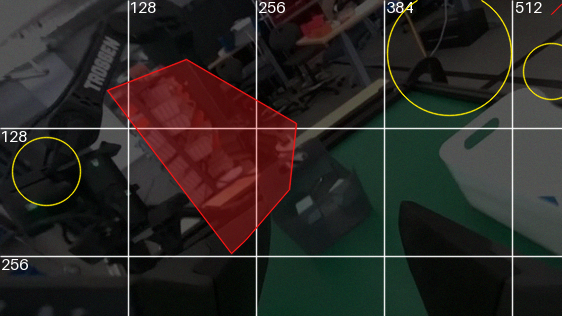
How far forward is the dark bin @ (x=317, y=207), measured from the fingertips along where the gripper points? Estimated 27.1 centimetres.
